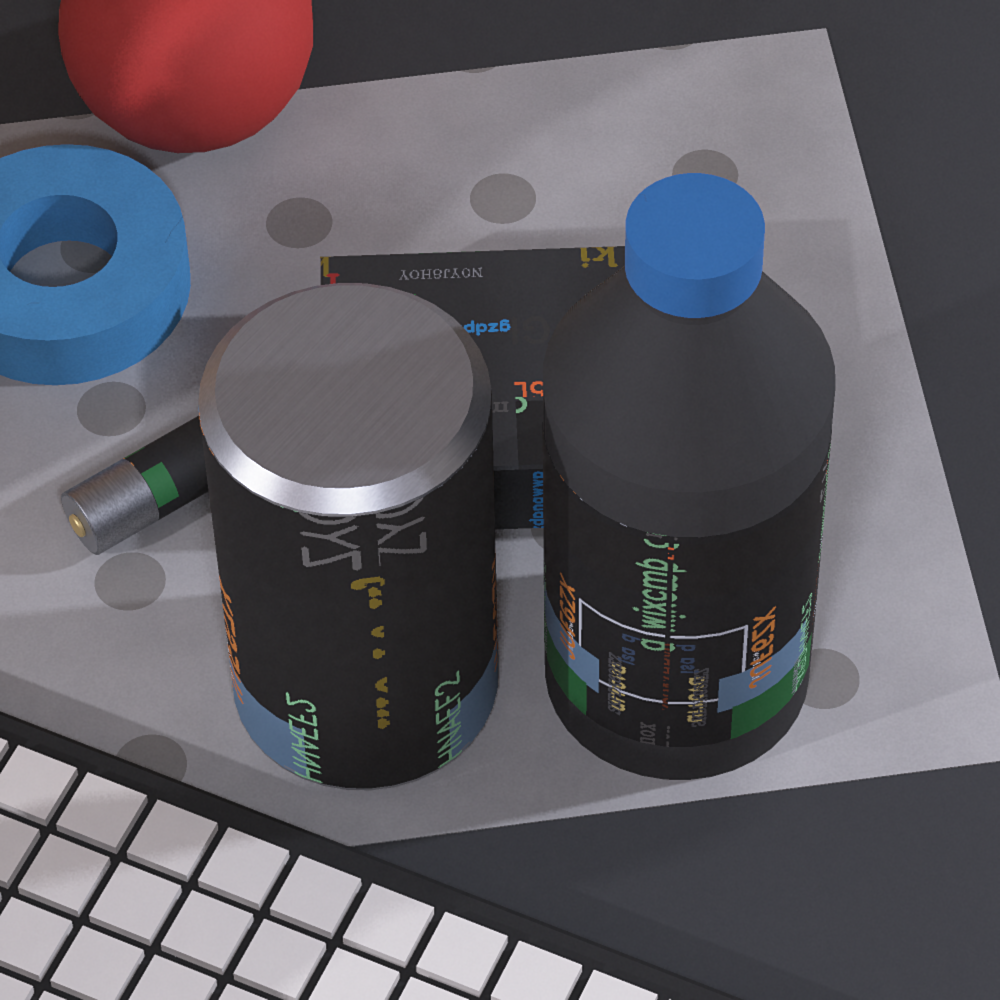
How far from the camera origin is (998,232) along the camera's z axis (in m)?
1.060

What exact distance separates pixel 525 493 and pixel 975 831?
0.143 meters

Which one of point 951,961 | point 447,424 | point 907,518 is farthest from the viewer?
point 907,518

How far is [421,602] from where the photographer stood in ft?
2.934

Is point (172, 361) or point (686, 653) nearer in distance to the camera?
point (686, 653)

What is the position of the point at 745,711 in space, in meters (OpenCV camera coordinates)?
(0.059, 0.051, 0.938)

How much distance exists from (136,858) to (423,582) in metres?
0.103

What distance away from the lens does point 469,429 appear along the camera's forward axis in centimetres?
87.0

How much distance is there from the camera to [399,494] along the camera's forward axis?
86.1 cm

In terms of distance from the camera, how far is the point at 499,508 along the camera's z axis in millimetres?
994

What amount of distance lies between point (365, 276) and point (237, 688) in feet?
0.418

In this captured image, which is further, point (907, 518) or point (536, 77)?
point (536, 77)

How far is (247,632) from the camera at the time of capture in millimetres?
917

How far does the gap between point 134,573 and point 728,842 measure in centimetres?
16.9

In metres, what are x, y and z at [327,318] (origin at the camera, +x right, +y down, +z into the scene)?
(-0.039, -0.041, 0.887)

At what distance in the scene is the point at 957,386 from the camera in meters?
1.028

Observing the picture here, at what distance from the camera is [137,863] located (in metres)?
0.928
